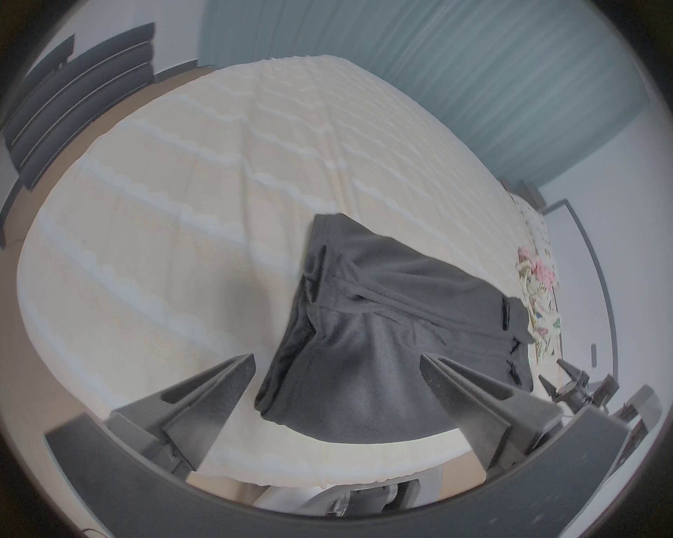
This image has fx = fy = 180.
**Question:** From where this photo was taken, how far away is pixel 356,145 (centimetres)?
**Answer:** That's 25.8 cm.

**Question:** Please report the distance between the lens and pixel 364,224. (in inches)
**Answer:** Close to 7.8 in.

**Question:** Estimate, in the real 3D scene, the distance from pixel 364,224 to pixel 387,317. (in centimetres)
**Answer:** Estimated: 10.2 cm.

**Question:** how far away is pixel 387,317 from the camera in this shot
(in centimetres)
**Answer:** Roughly 16.4 cm from the viewpoint.

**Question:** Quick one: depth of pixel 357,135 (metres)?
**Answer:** Pixel 357,135 sits about 0.273 m away.

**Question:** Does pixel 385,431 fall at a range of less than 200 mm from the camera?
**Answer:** yep

